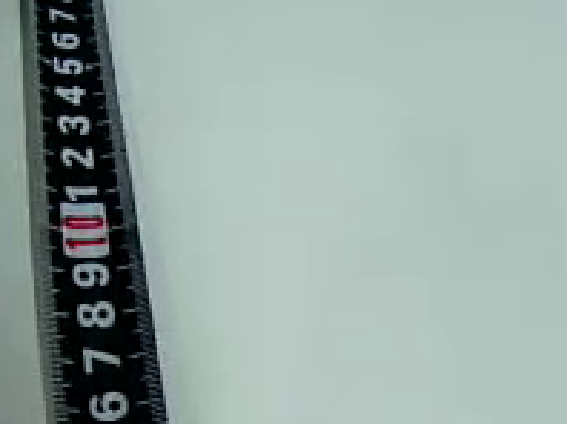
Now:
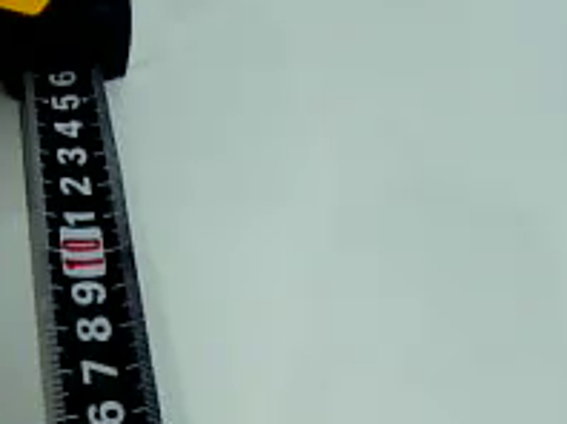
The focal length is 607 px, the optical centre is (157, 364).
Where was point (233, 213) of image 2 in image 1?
[189, 13]
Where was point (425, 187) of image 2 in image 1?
[368, 4]
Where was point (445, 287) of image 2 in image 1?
[383, 79]
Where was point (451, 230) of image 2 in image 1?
[391, 37]
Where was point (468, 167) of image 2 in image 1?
out of view
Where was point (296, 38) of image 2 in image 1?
out of view
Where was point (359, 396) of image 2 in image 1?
[298, 155]
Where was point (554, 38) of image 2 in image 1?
out of view
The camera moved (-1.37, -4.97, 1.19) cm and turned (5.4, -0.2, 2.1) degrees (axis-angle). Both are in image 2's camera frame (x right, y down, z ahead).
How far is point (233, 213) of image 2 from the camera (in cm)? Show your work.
Same point in image 1: (189, 13)
Lens distortion: too large to triangulate
Depth ≈ 15.7 cm
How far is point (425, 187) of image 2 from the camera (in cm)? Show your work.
Same point in image 1: (368, 4)
Lens distortion: too large to triangulate
Depth ≈ 15.6 cm
